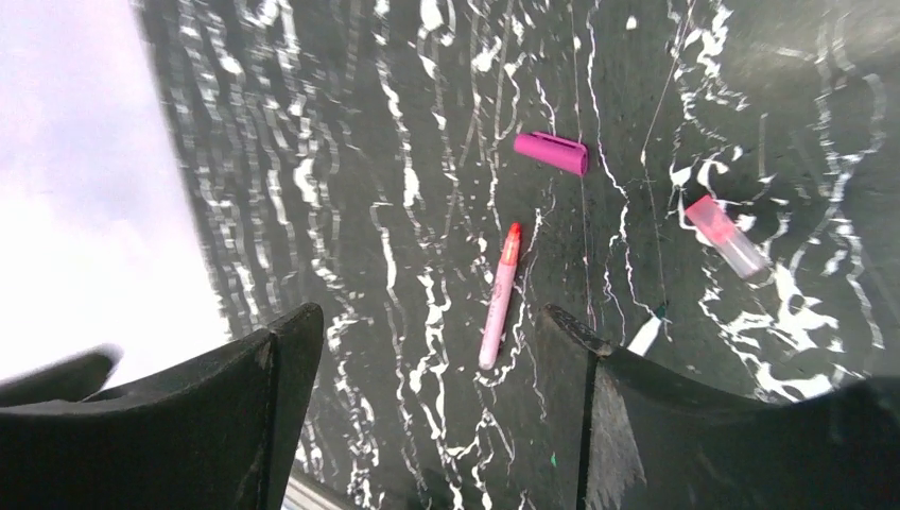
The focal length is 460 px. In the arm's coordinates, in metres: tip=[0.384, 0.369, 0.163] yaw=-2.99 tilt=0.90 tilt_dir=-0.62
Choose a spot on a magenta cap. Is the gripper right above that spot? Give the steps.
Magenta cap: pixel (550, 153)
Going straight down, the gripper lands at: (601, 236)
Gap right in the image ≈ -0.026 m
Gap up in the image ≈ 0.042 m
Image right, in the arm's axes = (cos(yaw), sin(yaw)) = (cos(-2.99), sin(-2.99)) = (-0.989, -0.151)
Image up, in the arm's axes = (-sin(yaw), cos(yaw)) = (0.151, -0.989)
Move = gap right × image right + gap up × image up = -0.026 × (-0.989, -0.151) + 0.042 × (0.151, -0.989) = (0.032, -0.038) m
New position = tip + move = (0.384, 0.369) + (0.032, -0.038) = (0.416, 0.331) m
Distance to move = √(0.032² + (-0.038)²) = 0.050 m
Lined up (within 0.02 m)? 0.050 ≥ 0.02, so no
